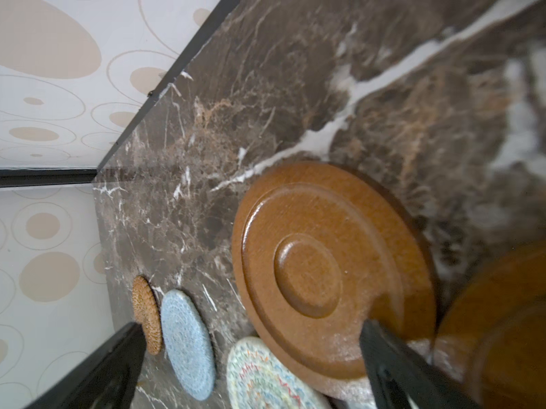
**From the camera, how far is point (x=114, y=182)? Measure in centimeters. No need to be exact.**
about 38 centimeters

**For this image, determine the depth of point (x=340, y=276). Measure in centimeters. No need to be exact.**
about 11 centimeters

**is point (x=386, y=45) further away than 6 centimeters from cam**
yes

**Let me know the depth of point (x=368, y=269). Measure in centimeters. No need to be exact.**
about 10 centimeters

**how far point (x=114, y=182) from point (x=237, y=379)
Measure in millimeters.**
about 360 millimeters

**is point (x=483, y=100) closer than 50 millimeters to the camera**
no

